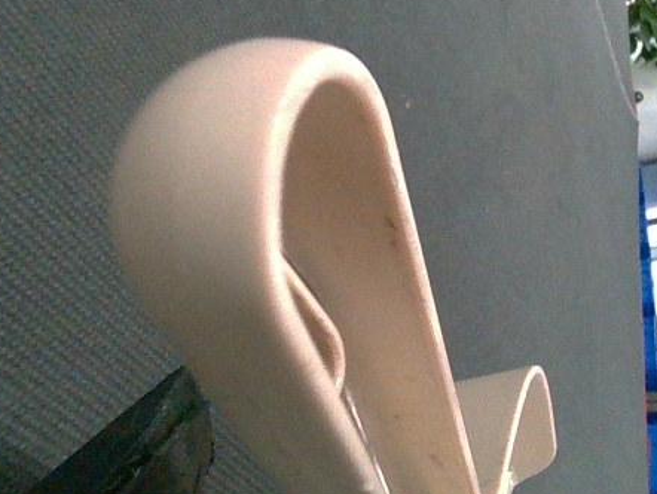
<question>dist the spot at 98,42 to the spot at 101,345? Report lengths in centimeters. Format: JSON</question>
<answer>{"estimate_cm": 6.9}</answer>
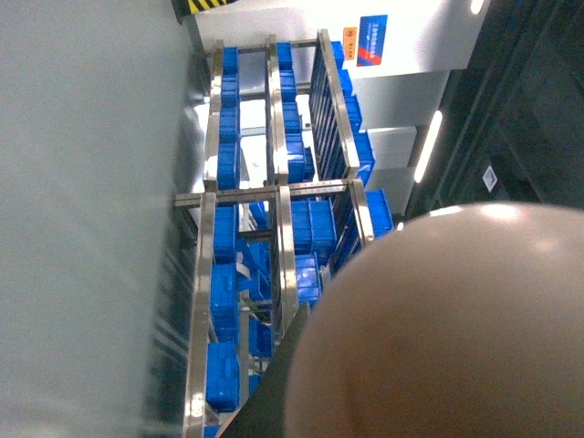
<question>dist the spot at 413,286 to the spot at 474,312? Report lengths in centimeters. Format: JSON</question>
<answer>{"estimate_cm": 1.1}</answer>
